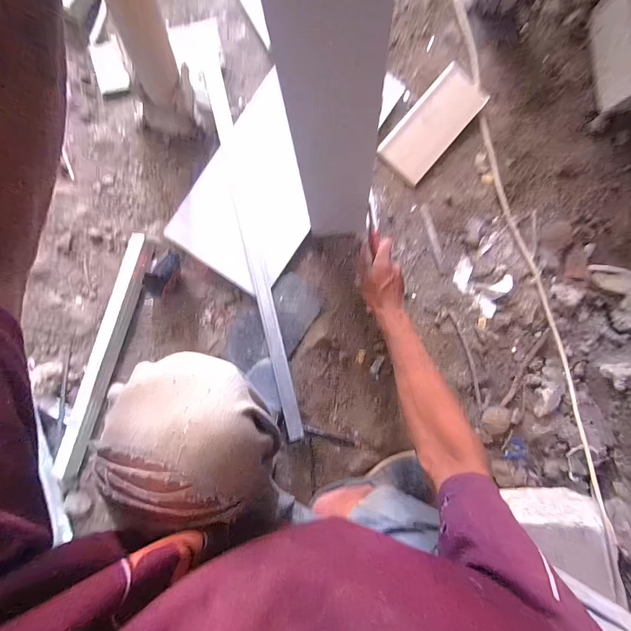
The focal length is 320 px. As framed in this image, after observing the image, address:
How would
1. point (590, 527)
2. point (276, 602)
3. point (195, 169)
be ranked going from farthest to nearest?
point (195, 169), point (590, 527), point (276, 602)

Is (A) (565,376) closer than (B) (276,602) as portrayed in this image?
No

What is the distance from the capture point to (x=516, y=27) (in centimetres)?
66.3

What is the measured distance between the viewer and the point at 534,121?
0.66 meters

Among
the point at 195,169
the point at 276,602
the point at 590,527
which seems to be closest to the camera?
the point at 276,602

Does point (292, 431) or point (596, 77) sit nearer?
point (292, 431)

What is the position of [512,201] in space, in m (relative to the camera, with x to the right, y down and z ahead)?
(0.404, -0.234, 0.659)

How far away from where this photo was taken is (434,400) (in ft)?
1.35

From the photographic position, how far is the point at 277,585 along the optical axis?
0.18 m

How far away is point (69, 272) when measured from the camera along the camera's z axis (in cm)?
60.8

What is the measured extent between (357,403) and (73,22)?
908mm

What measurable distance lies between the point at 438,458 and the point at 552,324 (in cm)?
43.8

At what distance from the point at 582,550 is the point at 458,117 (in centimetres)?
75.5

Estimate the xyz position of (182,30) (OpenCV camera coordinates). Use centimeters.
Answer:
(-25.5, -54.8, 61.7)

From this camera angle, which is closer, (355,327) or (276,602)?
(276,602)

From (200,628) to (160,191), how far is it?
0.65 meters

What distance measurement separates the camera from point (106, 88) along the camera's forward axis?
2.018 ft

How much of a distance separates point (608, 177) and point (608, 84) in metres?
0.18

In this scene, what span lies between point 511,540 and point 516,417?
18.16 inches

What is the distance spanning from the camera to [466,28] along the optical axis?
2.092ft

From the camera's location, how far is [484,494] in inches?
12.37

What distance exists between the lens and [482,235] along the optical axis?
65.2 centimetres

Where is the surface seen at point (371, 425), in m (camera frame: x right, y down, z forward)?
(0.112, 0.220, 0.642)
